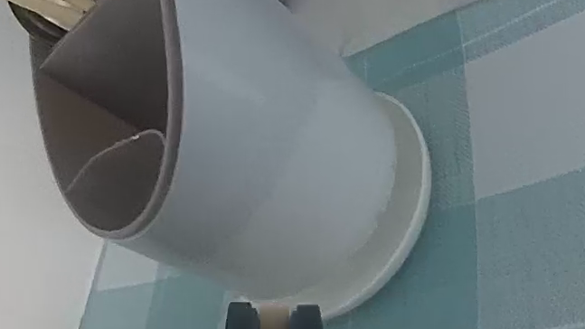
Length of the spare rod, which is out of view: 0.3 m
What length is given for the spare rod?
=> 0.3 m
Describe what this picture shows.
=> A white container with inner dividers sits on a round white dish on a teal and white checked cloth, seen at a tilted angle.
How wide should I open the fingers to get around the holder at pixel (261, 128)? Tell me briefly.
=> Around 10 cm across.
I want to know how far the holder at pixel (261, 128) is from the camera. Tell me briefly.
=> Maybe 17 cm.
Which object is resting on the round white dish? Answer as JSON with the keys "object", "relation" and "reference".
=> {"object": "white divided container", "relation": "on", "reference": "round white dish"}
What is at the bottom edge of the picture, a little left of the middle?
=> It is a pair of dark gripper tips with something beige between them.
